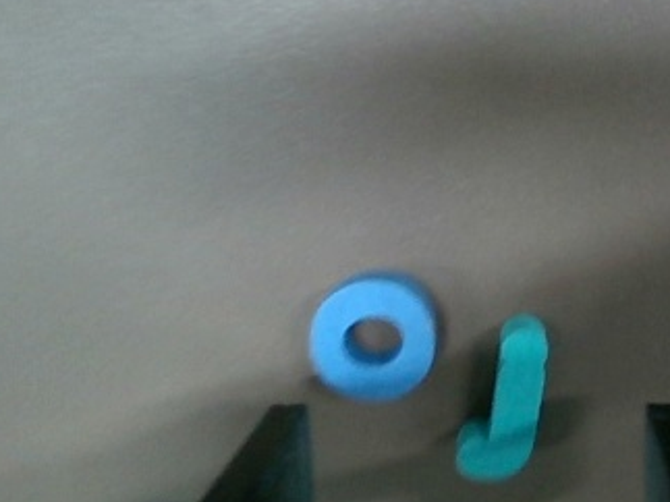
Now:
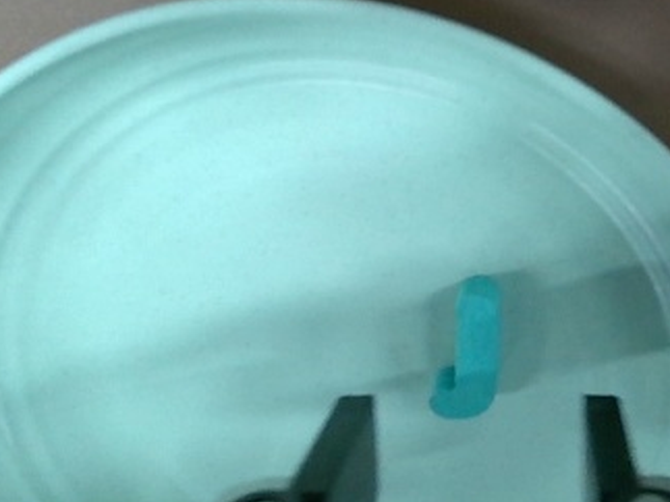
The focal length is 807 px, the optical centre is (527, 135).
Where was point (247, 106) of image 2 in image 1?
out of view
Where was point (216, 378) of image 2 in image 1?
out of view
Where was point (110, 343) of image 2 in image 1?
out of view
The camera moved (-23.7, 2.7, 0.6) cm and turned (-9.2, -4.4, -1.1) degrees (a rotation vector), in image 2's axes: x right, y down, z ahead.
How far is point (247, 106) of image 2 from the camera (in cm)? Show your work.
In image 1: out of view, so can't triangulate
Depth by eye ≈ 16.3 cm
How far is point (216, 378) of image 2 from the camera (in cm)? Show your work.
In image 1: out of view, so can't triangulate
Depth by eye ≈ 18.7 cm
